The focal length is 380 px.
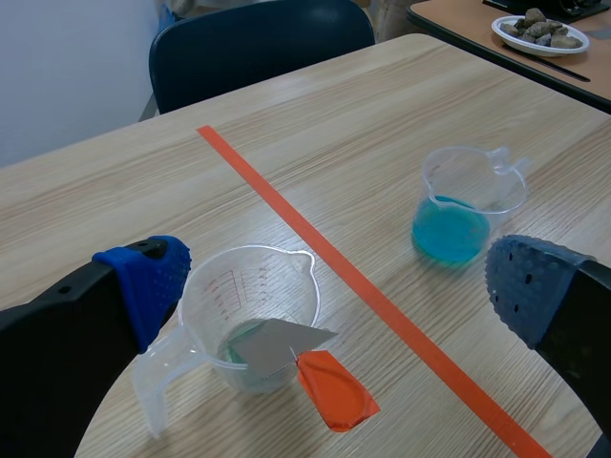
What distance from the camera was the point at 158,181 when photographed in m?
0.451

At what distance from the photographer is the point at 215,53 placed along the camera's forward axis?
602 millimetres

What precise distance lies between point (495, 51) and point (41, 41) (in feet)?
3.715

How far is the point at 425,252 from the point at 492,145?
0.240m

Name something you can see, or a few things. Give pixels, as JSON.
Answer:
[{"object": "grey strip", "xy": [282, 344]}]

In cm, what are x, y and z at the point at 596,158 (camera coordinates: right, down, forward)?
(39.6, -10.7, 51.1)

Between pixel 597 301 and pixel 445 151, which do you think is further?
pixel 445 151

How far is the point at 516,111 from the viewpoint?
58.9 centimetres

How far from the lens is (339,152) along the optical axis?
19.76 inches

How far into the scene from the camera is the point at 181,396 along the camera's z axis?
289mm

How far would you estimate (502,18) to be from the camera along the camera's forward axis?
77.0 centimetres

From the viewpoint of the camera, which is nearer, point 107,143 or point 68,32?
point 107,143

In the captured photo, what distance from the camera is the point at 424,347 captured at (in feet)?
1.057

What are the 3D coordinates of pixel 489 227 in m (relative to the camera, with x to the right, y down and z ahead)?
(0.163, -0.008, 0.338)

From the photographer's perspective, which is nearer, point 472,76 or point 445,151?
point 445,151

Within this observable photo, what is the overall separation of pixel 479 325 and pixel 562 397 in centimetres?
8.0

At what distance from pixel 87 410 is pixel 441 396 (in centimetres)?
28.1

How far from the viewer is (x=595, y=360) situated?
0.077m
